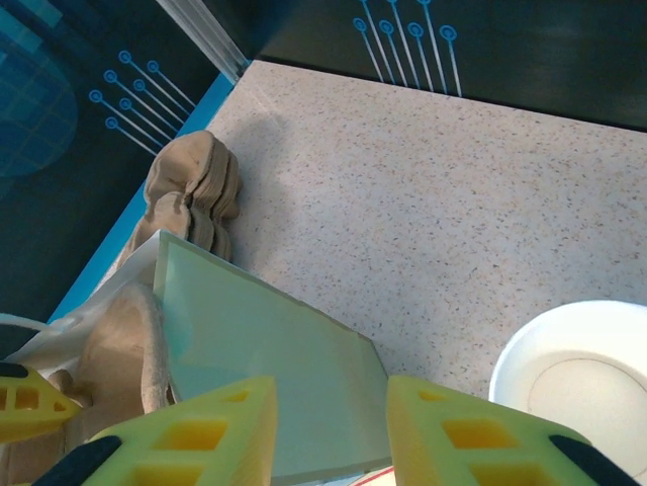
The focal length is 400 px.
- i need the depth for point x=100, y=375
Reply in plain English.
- Somewhere near 199 millimeters.
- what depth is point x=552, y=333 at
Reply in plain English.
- Roughly 173 millimeters from the viewpoint.
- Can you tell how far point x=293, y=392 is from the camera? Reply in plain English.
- About 194 millimeters from the camera.
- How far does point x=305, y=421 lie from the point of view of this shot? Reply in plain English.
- Roughly 186 millimeters from the viewpoint.
